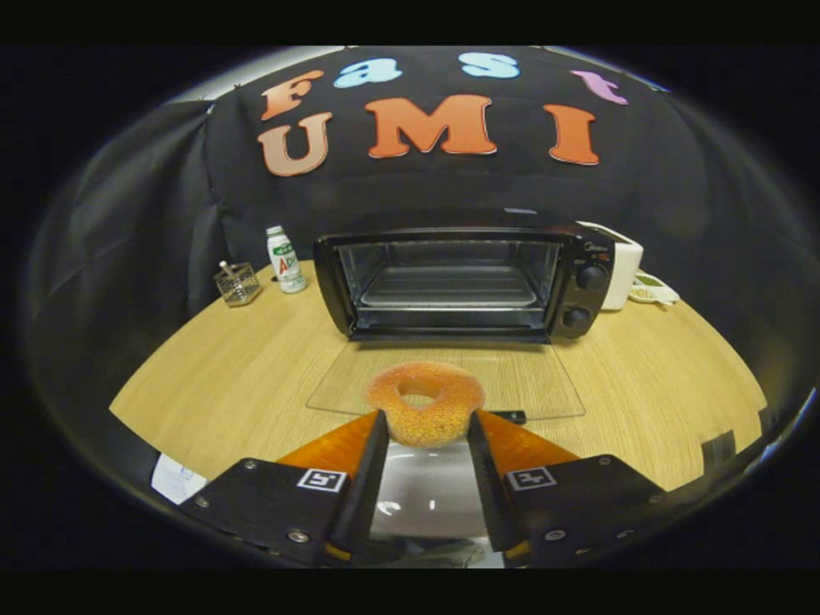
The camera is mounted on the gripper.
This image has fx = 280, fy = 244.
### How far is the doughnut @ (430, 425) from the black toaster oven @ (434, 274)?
Looks like 37.0 centimeters.

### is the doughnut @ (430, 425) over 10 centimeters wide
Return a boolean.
False

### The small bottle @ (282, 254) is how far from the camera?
I'd say 55.0 centimeters.

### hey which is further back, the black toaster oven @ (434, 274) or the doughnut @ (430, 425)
The black toaster oven is more distant.

